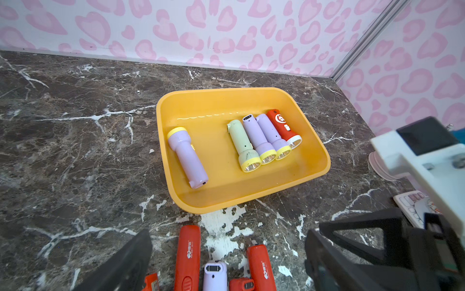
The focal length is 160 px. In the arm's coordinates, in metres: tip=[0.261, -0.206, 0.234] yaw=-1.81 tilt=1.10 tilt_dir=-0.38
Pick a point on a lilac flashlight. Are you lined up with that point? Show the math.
Lilac flashlight: at (180, 141)
Spot straight below the gripper: (194, 254)
Gap right in the image ≈ -0.050 m
Gap up in the image ≈ 0.181 m
Image right, in the arm's axes = (cos(yaw), sin(yaw)) = (cos(-1.81), sin(-1.81)) = (-0.237, -0.972)
Image up, in the arm's axes = (-sin(yaw), cos(yaw)) = (0.972, -0.237)
Move = gap right · image right + gap up · image up = -0.050 · (-0.237, -0.972) + 0.181 · (0.972, -0.237) = (0.188, 0.006) m
New position = tip + move = (0.261, -0.206) + (0.188, 0.006) = (0.449, -0.200) m
Length of the move = √(0.188² + 0.006²) = 0.188 m
Lined up (within 0.02 m)? 0.188 ≥ 0.02, so no
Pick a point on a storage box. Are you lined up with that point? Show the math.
Storage box: at (202, 110)
Spot straight below the gripper: (194, 254)
Gap right in the image ≈ -0.011 m (measured in the arm's xy plane; from this camera angle, the point appears right of the landing spot)
Gap up in the image ≈ 0.287 m
Image right, in the arm's axes = (cos(yaw), sin(yaw)) = (cos(-1.81), sin(-1.81)) = (-0.237, -0.972)
Image up, in the arm's axes = (-sin(yaw), cos(yaw)) = (0.972, -0.237)
Move = gap right · image right + gap up · image up = -0.011 · (-0.237, -0.972) + 0.287 · (0.972, -0.237) = (0.282, -0.057) m
New position = tip + move = (0.261, -0.206) + (0.282, -0.057) = (0.543, -0.263) m
Length of the move = √(0.282² + (-0.057)²) = 0.288 m
Lined up (within 0.02 m)? 0.288 ≥ 0.02, so no
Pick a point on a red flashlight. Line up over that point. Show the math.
Red flashlight: at (288, 134)
Spot straight below the gripper: (194, 254)
Gap right in the image ≈ 0.208 m
Gap up in the image ≈ 0.241 m
Image right, in the arm's axes = (cos(yaw), sin(yaw)) = (cos(-1.81), sin(-1.81)) = (-0.237, -0.972)
Image up, in the arm's axes = (-sin(yaw), cos(yaw)) = (0.972, -0.237)
Move = gap right · image right + gap up · image up = 0.208 · (-0.237, -0.972) + 0.241 · (0.972, -0.237) = (0.185, -0.259) m
New position = tip + move = (0.261, -0.206) + (0.185, -0.259) = (0.446, -0.465) m
Length of the move = √(0.185² + (-0.259)²) = 0.318 m
Lined up before the move (within 0.02 m)? 0.318 ≥ 0.02, so no
